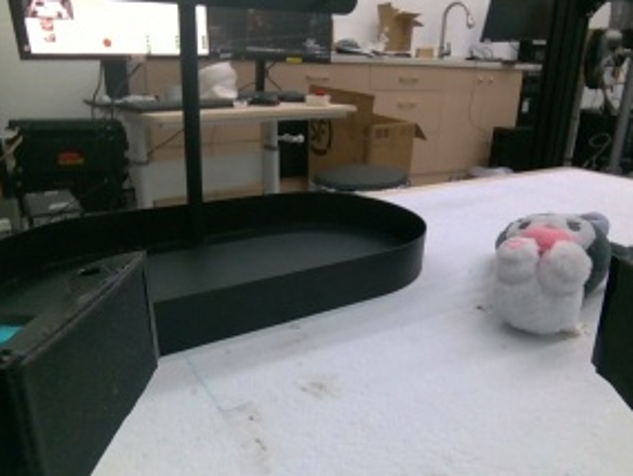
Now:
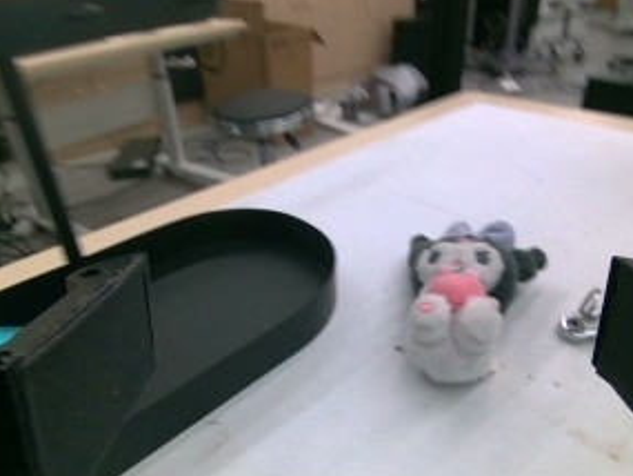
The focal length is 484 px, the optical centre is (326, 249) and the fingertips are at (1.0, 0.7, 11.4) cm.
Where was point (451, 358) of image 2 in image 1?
[535, 297]
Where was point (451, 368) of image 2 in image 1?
[534, 307]
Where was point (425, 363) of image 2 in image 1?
[507, 302]
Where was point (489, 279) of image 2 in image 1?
[580, 241]
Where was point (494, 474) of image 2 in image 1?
[573, 402]
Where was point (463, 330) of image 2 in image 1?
[550, 266]
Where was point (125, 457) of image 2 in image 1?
[207, 332]
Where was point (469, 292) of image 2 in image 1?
[559, 238]
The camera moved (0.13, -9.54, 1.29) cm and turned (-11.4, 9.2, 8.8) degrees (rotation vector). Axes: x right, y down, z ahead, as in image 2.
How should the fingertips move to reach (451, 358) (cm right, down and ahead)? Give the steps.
Same point in image 1: (535, 297)
Lens distortion: small
With the camera's turn undone = (535, 297) rotated by (11.4, -9.2, -8.8) degrees = (446, 175)
Disparity in y = 175 − 358 = -183 px
Pixels from centre = 175 − 249 = -74 px
Depth = (focal length × move down − pixels from centre × move ahead) / disparity = (484 × (-9.54) − (-74) × 1.29) / (-183) = (-4617.36 − (-95.46)) / (-183) = -4521.9 / (-183) = 24.7 cm
Right of the camera = (x − centre x) × depth / focal length = (451 − 326) × 24.7 / 484 = 6.4 cm
Down from the camera = (y − centre y) × depth / focal length = (358 − 249) × 24.7 / 484 = 5.6 cm
Offset = (right, down, depth) − fingertips = (6.4, 5.6, 24.7) − (1.0, 0.7, 11.4) = (5.4, 4.9, 13.3) cm
Between the fingers? no
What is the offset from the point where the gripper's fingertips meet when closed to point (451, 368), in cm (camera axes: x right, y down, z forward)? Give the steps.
Same point in image 1: (534, 307)
Lens distortion: small
With the camera's turn undone = (534, 307) rotated by (11.4, -9.2, -8.8) degrees = (446, 185)
Disparity in y = 185 − 368 = -183 px
Pixels from centre = 185 − 249 = -64 px
Depth = (focal length × move down − pixels from centre × move ahead) / disparity = (484 × (-9.54) − (-64) × 1.29) / (-183) = (-4617.36 − (-82.56)) / (-183) = -4534.8 / (-183) = 24.8 cm
Right of the camera = (x − centre x) × depth / focal length = (451 − 326) × 24.8 / 484 = 6.4 cm
Down from the camera = (y − centre y) × depth / focal length = (368 − 249) × 24.8 / 484 = 6.1 cm
Offset = (right, down, depth) − fingertips = (6.4, 6.1, 24.8) − (1.0, 0.7, 11.4) = (5.4, 5.4, 13.4) cm
Between the fingers? no
